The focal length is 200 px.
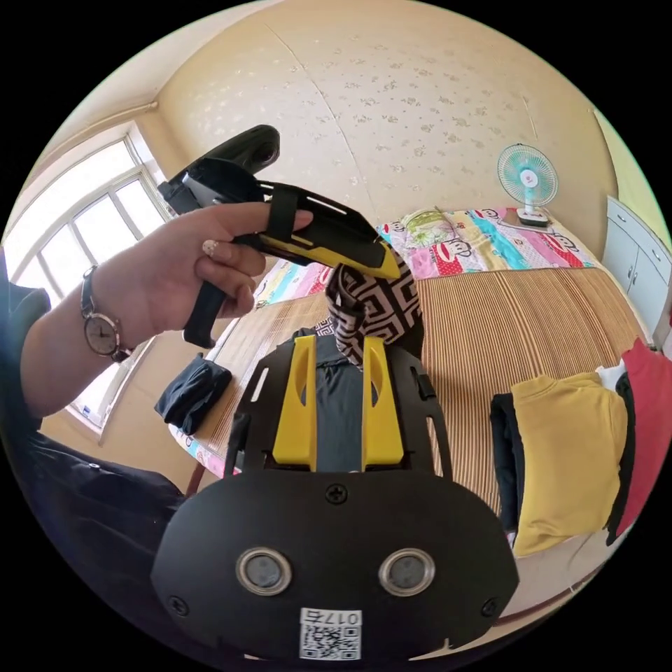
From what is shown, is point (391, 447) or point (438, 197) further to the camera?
point (438, 197)

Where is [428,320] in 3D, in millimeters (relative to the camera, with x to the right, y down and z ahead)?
(280, -68, 568)

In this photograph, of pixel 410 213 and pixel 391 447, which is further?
pixel 410 213

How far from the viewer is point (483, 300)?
51.8cm

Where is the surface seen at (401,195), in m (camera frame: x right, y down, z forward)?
(0.418, -0.958, 1.034)

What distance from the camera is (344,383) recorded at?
1.714 ft

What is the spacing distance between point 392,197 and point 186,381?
1.541 m

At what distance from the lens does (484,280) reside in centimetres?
56.5

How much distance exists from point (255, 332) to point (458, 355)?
0.885 metres

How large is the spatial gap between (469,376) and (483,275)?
1.406ft

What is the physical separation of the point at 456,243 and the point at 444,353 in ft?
2.077

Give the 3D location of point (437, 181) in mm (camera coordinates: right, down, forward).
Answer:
(627, -1003, 884)

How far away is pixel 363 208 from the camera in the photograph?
1173 mm

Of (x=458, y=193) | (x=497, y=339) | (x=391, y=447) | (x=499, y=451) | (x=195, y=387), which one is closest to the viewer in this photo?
(x=391, y=447)

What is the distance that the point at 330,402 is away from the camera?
0.499 meters

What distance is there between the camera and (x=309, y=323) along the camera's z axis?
31.72 inches

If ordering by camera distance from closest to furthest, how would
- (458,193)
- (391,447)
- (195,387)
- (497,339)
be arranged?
(391,447) < (497,339) < (195,387) < (458,193)

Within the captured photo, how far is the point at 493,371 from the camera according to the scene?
1.270 feet

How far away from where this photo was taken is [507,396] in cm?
29.6

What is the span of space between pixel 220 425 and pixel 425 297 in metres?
0.889

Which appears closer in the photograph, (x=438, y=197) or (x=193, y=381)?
(x=193, y=381)

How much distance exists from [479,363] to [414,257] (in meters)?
0.628

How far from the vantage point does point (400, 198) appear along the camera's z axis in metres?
1.050
